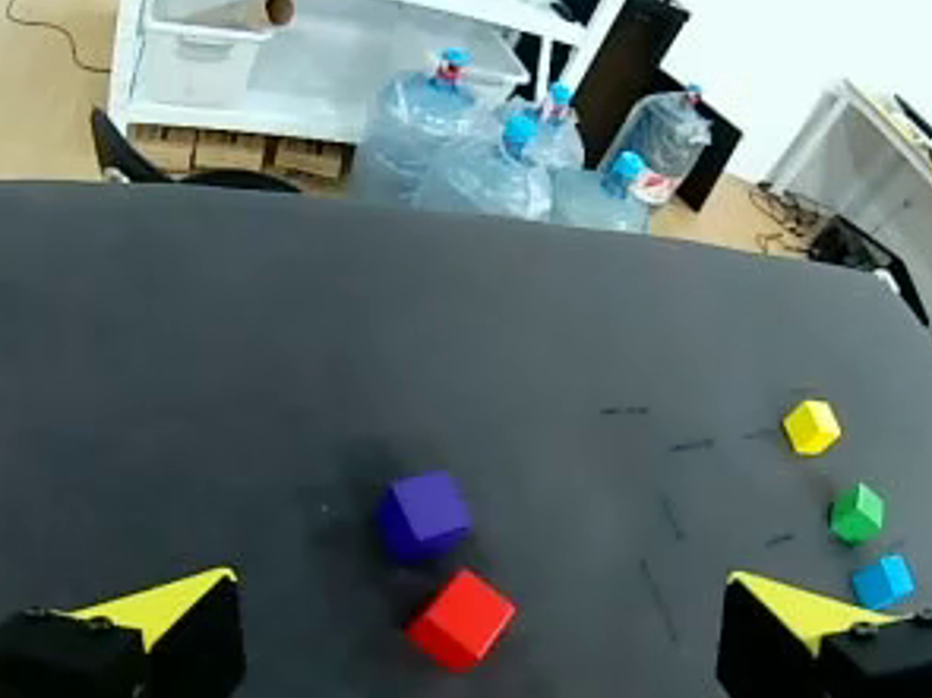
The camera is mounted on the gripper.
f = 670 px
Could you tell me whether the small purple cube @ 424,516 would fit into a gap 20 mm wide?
No

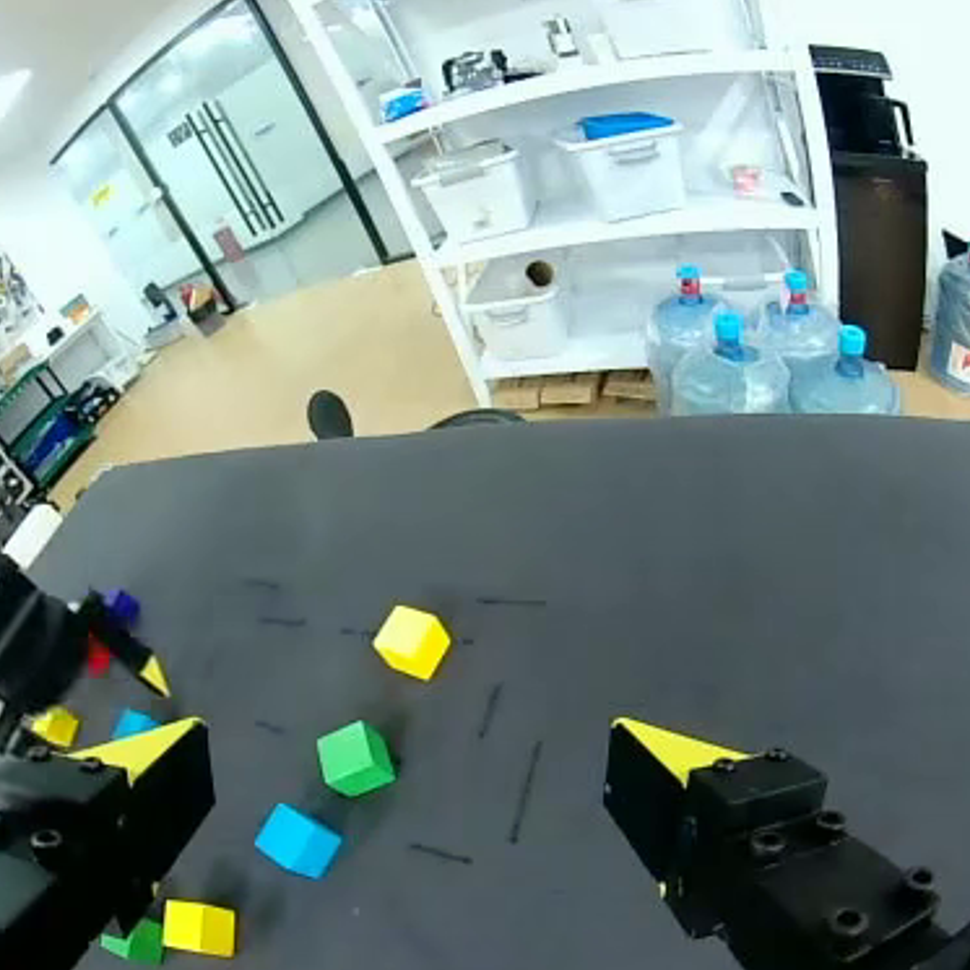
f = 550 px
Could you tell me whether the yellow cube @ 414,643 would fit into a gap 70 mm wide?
Yes

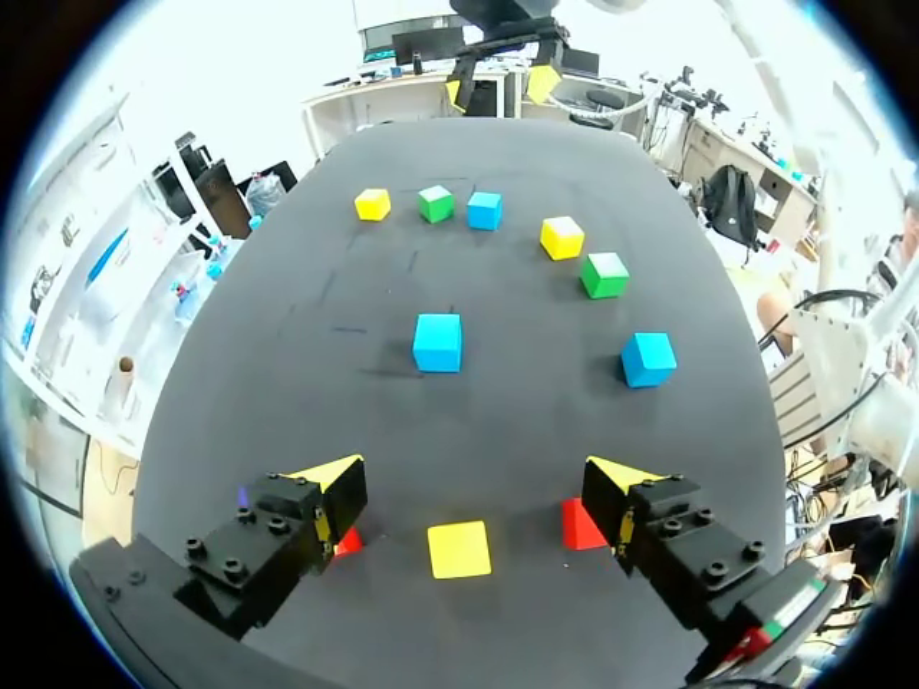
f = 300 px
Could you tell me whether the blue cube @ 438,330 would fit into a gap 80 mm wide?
Yes

